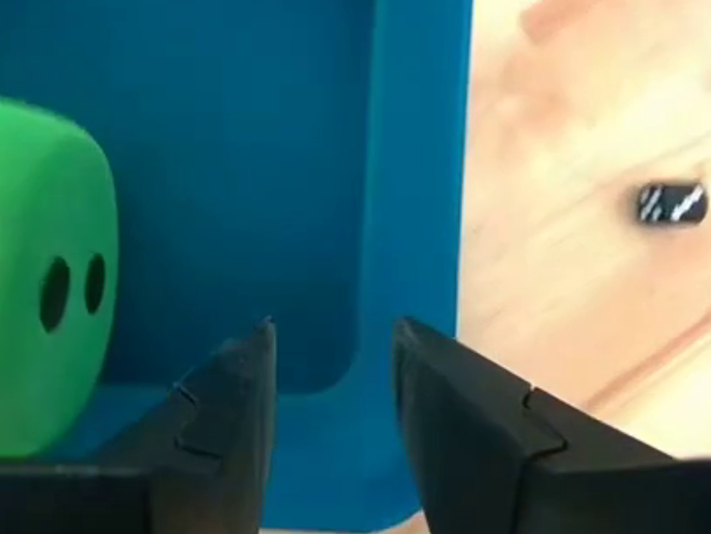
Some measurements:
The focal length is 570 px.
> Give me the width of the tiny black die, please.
Somewhere near 0.6 inches.
